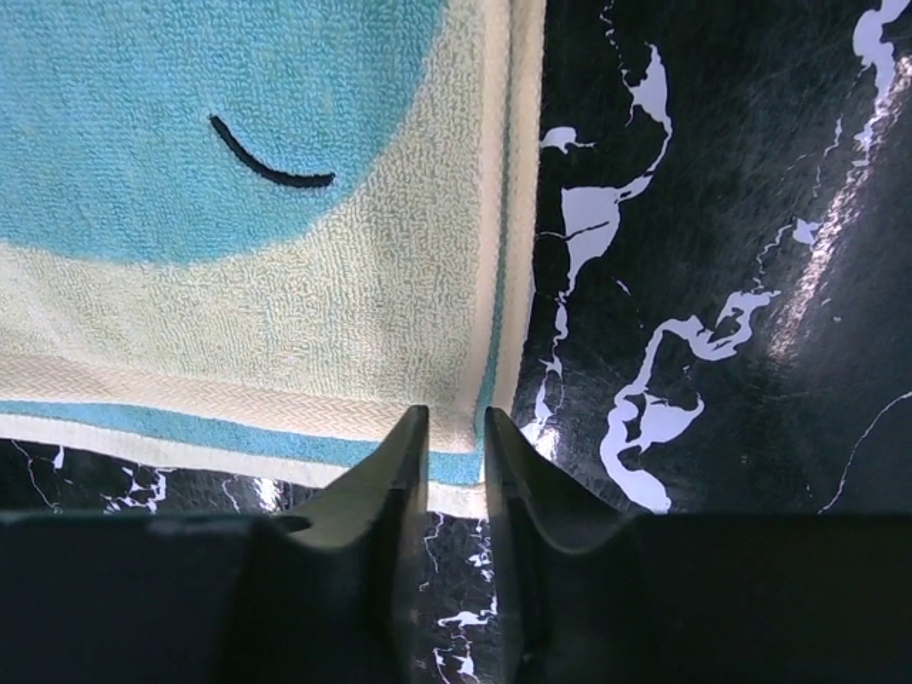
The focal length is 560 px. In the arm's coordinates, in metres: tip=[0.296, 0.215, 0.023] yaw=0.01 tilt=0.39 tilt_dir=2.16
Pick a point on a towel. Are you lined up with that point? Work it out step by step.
Towel: pixel (267, 207)
Spot straight below the gripper: (461, 404)
Error right in the image ≈ -0.045 m
Error up in the image ≈ 0.054 m
Image right, in the arm's axes = (cos(yaw), sin(yaw)) = (cos(0.01), sin(0.01)) = (1.000, 0.010)
Image up, in the arm's axes = (-sin(yaw), cos(yaw)) = (-0.010, 1.000)
Move = error right × image right + error up × image up = -0.045 × (1.000, 0.010) + 0.054 × (-0.010, 1.000) = (-0.046, 0.054) m
Target = tip + move = (0.296, 0.215) + (-0.046, 0.054) = (0.250, 0.269) m
Distance to move = √((-0.046)² + 0.054²) = 0.071 m
Lined up (within 0.02 m)? 0.071 ≥ 0.02, so no
